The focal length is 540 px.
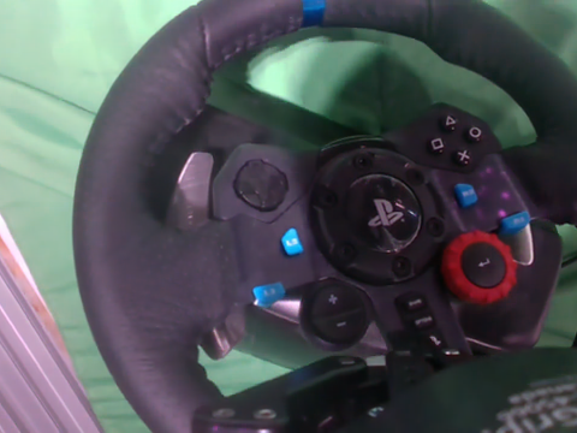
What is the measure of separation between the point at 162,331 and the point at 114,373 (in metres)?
0.023

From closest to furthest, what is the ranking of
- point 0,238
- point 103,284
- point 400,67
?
point 103,284
point 400,67
point 0,238

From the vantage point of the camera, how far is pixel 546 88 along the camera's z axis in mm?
287

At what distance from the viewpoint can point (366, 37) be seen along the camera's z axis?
1.265 ft

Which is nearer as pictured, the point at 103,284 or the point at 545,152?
the point at 103,284

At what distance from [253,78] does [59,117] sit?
157 mm

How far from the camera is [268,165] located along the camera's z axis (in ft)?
0.876

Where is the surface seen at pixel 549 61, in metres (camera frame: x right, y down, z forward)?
(0.140, -0.083, 0.287)

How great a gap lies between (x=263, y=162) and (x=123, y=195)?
6.8 centimetres

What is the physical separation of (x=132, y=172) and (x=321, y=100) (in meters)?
0.205

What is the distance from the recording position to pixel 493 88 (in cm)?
38.9

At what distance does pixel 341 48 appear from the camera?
1.285ft

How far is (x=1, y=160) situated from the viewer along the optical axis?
0.456 m

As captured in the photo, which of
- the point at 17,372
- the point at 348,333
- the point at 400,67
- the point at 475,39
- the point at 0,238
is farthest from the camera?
the point at 17,372

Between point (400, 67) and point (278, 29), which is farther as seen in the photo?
point (400, 67)

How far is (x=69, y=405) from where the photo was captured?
582 millimetres

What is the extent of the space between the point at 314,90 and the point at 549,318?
28.0cm

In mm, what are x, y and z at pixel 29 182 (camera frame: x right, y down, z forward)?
(-215, -28, 466)

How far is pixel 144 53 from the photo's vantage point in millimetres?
258

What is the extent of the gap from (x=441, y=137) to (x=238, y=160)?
109 millimetres

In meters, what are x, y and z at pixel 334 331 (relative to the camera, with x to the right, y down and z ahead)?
(0.021, 0.052, 0.244)

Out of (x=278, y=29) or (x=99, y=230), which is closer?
(x=99, y=230)

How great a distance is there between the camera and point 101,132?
0.243 meters
